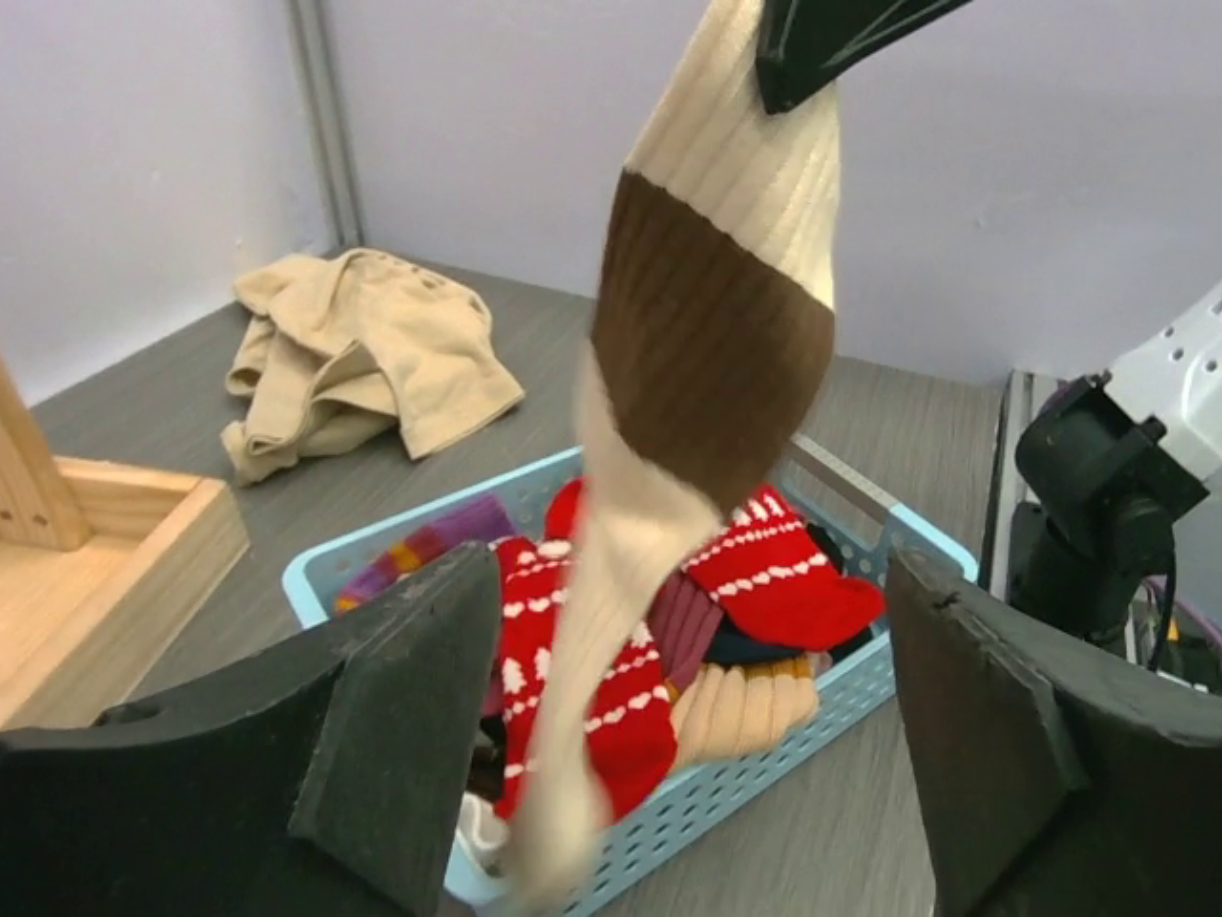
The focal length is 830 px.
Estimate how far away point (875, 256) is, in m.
0.750
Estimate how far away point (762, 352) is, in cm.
18.6
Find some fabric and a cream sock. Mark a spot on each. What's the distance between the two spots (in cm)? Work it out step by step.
Fabric: pixel (363, 358), depth ≈ 57.6 cm
Cream sock: pixel (713, 319), depth ≈ 18.3 cm
Gap across the image ≈ 24.4 cm
Depth gap = 57.6 - 18.3 = 39.3 cm
Total distance = sqrt(gap across the image^2 + depth gap^2) = sqrt(24.4^2 + 39.3^2) = 46.3 cm
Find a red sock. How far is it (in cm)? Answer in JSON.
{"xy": [629, 717], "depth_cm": 32.6}
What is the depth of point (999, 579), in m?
0.544
